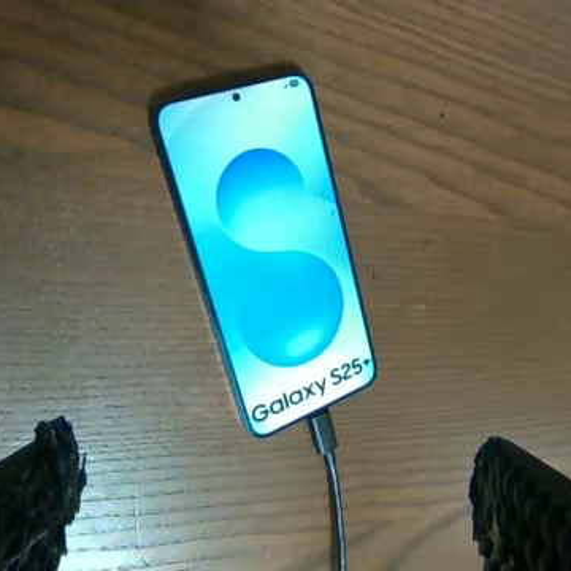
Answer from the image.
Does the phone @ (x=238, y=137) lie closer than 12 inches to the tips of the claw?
Yep.
